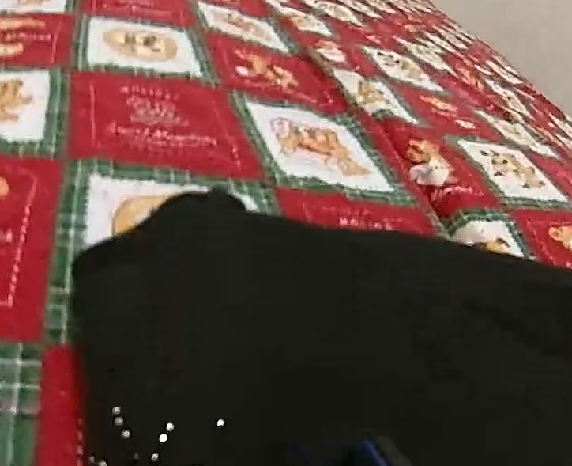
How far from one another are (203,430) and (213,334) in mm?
29

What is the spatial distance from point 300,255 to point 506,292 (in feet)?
0.325

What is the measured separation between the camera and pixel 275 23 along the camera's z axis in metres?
0.424

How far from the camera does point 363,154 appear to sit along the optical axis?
0.281 metres

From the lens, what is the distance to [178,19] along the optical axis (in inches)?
13.60

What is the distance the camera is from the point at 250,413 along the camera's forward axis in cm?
11.8

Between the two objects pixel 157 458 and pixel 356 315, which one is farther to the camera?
pixel 356 315

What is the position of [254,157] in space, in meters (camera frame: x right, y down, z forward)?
(-0.014, -0.036, 0.230)

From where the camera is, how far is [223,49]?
32.6cm

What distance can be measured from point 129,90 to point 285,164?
9.0 cm

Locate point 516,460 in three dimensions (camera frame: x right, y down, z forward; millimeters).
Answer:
(82, 70, 137)

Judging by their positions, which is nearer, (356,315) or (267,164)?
(356,315)

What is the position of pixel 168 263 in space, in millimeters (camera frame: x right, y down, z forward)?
(-36, 9, 144)

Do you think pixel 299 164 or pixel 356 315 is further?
pixel 299 164

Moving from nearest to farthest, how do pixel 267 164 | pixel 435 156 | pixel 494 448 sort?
pixel 494 448 < pixel 267 164 < pixel 435 156

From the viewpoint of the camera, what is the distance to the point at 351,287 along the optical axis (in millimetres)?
167

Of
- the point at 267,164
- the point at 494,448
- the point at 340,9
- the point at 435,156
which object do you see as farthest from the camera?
the point at 340,9

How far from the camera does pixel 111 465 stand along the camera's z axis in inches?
3.82

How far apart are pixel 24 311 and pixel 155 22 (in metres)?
0.272

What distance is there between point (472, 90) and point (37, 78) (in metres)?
0.465

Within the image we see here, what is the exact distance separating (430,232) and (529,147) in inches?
8.92

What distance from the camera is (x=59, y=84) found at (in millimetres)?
222

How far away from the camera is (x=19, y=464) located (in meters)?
0.091
